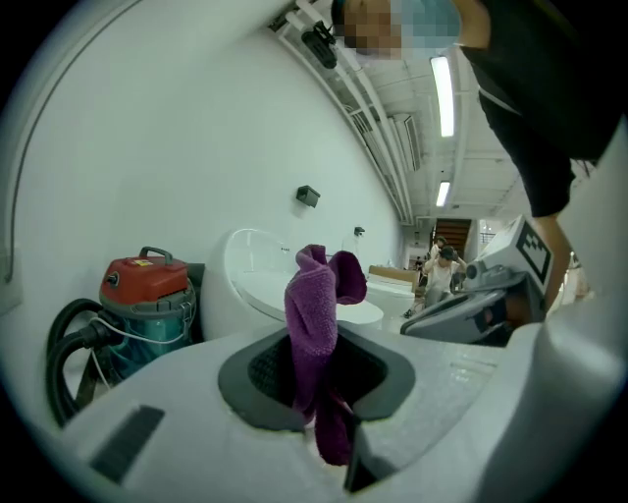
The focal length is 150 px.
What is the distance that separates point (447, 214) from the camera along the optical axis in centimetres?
384.9

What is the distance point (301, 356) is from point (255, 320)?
0.817 feet

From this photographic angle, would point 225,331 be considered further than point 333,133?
No

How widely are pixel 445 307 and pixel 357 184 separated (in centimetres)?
221.0

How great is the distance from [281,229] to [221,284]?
759 millimetres

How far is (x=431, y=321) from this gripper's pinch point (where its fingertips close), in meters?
0.106

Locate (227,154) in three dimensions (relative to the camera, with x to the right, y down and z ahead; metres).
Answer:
(-0.506, -0.550, 0.703)

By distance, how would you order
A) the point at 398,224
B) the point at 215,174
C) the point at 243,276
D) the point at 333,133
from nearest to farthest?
the point at 243,276 < the point at 215,174 < the point at 333,133 < the point at 398,224

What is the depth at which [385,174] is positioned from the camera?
2.820m

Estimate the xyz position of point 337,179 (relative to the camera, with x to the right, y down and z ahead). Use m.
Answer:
(0.263, -0.805, 1.599)

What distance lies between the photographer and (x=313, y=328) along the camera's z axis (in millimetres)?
74

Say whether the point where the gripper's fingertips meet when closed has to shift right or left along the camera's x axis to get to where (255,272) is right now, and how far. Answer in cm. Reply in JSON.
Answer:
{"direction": "left", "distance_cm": 21.8}

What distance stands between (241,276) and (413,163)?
329.0 centimetres

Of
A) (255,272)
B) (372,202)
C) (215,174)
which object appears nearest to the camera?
(255,272)

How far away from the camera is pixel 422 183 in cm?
305.2

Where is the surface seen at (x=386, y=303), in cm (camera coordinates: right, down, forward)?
(46.7, 35.0, 87.5)

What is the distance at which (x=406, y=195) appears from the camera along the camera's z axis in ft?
10.750

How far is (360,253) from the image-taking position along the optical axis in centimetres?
226.2

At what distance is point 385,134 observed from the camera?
1.793 metres

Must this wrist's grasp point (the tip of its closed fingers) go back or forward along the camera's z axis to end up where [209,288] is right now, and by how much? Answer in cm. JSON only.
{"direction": "forward", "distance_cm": 29.1}

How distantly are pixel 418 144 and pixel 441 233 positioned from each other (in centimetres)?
397.5

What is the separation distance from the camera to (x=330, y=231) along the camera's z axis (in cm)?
157.5

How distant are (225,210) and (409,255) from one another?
6.325 m

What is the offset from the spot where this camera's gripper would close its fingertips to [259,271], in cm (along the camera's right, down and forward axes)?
(-21.1, 3.0, 41.8)

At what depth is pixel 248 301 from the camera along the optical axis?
0.302 meters

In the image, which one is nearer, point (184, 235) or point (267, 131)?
point (184, 235)

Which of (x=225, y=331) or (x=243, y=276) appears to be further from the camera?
(x=243, y=276)
